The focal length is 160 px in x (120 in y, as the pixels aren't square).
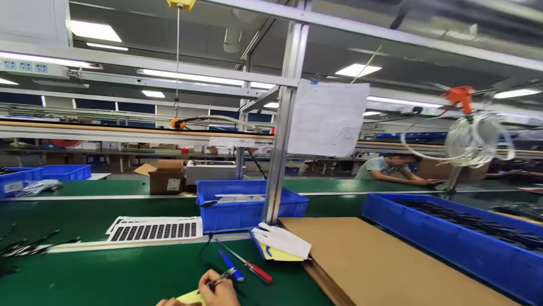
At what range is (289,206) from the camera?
727mm

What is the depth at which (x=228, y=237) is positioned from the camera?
1.823 ft

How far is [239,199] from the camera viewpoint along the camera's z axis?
88.7 centimetres

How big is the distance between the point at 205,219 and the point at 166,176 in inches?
21.31

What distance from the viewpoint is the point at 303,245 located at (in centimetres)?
51.8

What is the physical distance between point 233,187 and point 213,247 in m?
0.461

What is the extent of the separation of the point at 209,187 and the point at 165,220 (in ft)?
1.057

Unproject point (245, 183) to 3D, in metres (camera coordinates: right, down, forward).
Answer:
(-0.159, 0.257, 0.979)

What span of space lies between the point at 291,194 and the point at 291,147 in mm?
432

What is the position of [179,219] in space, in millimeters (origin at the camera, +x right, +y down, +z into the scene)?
(-370, 372, 561)

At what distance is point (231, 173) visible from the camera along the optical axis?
1055mm

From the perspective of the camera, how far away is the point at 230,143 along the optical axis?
516mm

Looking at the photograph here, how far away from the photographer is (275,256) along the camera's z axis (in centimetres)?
46.1

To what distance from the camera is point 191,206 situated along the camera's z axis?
0.970 metres

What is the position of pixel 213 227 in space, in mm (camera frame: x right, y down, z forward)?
(-223, 394, 574)

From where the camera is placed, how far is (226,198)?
2.845ft
